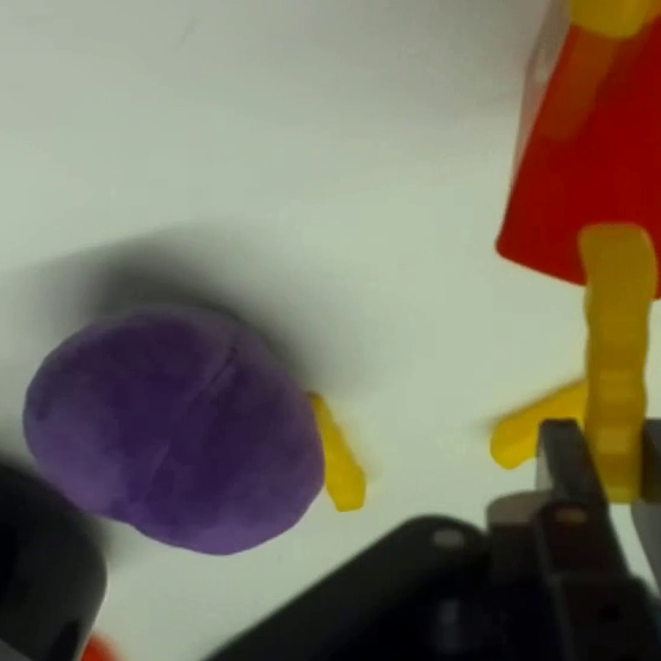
Q: How wide do my fingers need to spread to hold the purple toy at 172,428, in cm? Format: JSON
A: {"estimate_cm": 8.7}
Q: depth of the yellow chip at 618,332
Give it in cm. Format: JSON
A: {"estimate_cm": 15.8}
Q: Compare the depth of the red box at 615,155 and the purple toy at 172,428; which is closer to the camera? Format: JSON
A: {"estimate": "red box"}
Q: Estimate the true distance between the yellow chip at 618,332 and the red box at 615,155. Give it in cm. Format: JSON
A: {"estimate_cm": 4.3}
